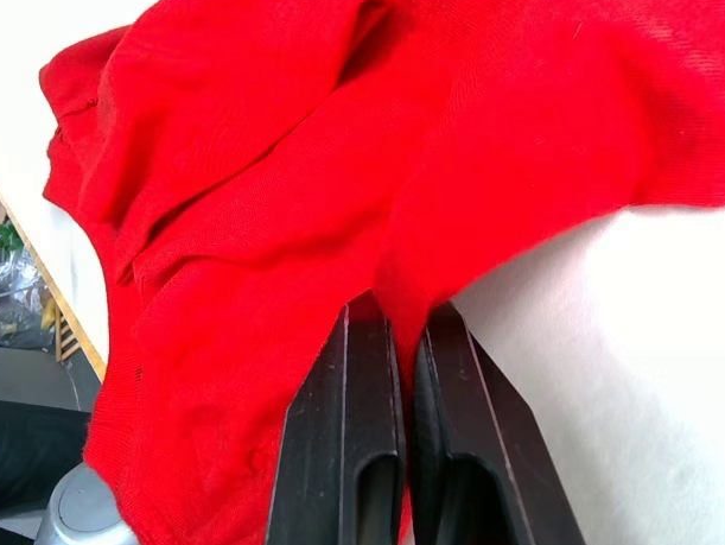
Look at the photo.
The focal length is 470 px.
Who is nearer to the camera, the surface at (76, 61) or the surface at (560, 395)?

surface at (560, 395)

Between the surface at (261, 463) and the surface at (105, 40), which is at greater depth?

surface at (105, 40)

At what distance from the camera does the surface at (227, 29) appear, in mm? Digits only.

115

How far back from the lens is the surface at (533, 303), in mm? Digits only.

100

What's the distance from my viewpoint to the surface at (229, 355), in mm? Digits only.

112

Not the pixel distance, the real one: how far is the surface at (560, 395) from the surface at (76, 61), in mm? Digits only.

194

